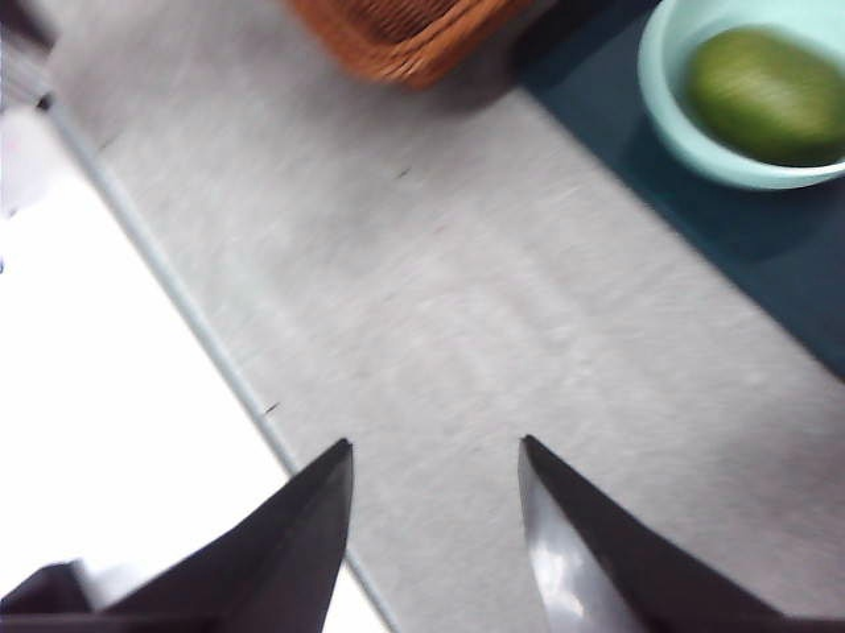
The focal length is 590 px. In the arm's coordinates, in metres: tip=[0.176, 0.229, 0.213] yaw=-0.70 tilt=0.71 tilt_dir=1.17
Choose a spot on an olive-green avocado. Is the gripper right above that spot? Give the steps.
Olive-green avocado: at (762, 92)
Where the gripper would land: (523, 484)
Error right in the picture ≈ 0.121 m
Error up in the picture ≈ 0.174 m
Picture right, in the arm's axes = (cos(yaw), sin(yaw)) = (cos(-0.70), sin(-0.70)) = (0.765, -0.644)
Picture up, in the arm's axes = (-sin(yaw), cos(yaw)) = (0.644, 0.765)
Move = error right × picture right + error up × picture up = 0.121 × (0.765, -0.644) + 0.174 × (0.644, 0.765) = (0.205, 0.055) m
New position = tip + move = (0.176, 0.229) + (0.205, 0.055) = (0.381, 0.284) m
Length of the move = √(0.205² + 0.055²) = 0.212 m
Lined up (within 0.02 m)? 0.212 ≥ 0.02, so no
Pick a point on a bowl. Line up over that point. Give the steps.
Bowl: at (674, 99)
Where the gripper would land: (523, 484)
Error right in the picture ≈ 0.087 m
Error up in the picture ≈ 0.191 m
Picture right, in the arm's axes = (cos(yaw), sin(yaw)) = (cos(-0.70), sin(-0.70)) = (0.765, -0.644)
Picture up, in the arm's axes = (-sin(yaw), cos(yaw)) = (0.644, 0.765)
Move = error right × picture right + error up × picture up = 0.087 × (0.765, -0.644) + 0.191 × (0.644, 0.765) = (0.190, 0.090) m
New position = tip + move = (0.176, 0.229) + (0.190, 0.090) = (0.366, 0.319) m
Length of the move = √(0.190² + 0.090²) = 0.210 m
Lined up already (within 0.02 m)? 0.210 ≥ 0.02, so no
